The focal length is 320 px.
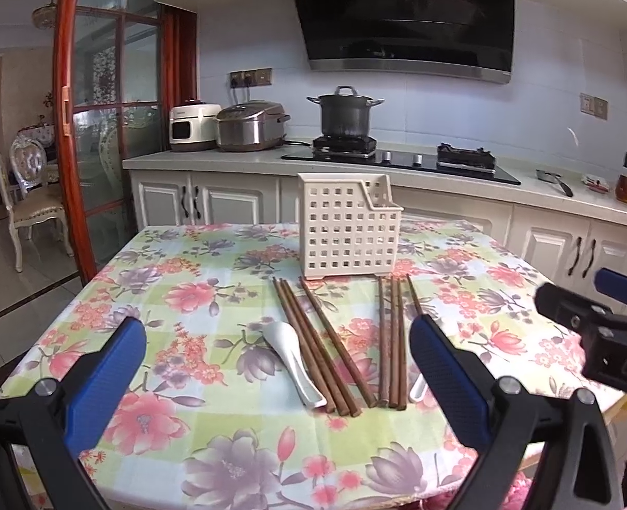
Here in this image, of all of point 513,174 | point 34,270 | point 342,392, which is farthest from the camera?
point 34,270

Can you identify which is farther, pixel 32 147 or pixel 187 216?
pixel 32 147

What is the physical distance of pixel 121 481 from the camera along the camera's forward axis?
0.17 m

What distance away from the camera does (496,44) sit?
2.962 ft

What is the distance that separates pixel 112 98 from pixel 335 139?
1124mm

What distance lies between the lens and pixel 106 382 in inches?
2.93

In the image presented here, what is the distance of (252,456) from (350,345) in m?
0.17

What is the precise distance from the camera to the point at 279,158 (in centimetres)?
108.2

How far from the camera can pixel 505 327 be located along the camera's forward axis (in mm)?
372

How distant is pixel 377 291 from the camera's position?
459mm

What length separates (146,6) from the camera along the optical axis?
1.17 meters

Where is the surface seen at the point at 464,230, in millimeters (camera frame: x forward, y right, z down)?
(716, 372, -53)

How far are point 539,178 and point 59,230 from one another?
3511 mm

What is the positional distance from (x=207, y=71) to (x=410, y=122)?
116.0cm

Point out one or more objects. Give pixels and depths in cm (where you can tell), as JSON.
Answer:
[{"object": "cream perforated utensil holder", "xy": [349, 227], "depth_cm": 45.7}, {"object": "kitchen counter", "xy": [538, 192], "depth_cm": 74.7}, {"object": "wood-framed glass door", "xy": [109, 122]}, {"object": "white spoon", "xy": [292, 358], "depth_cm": 31.7}, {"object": "floral tablecloth", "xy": [176, 303], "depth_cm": 40.5}, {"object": "pot", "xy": [344, 112], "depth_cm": 106.2}]

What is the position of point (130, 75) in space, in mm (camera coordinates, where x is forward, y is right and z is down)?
(1261, -934, -929)

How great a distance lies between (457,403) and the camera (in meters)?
0.08

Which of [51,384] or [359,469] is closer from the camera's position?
[51,384]
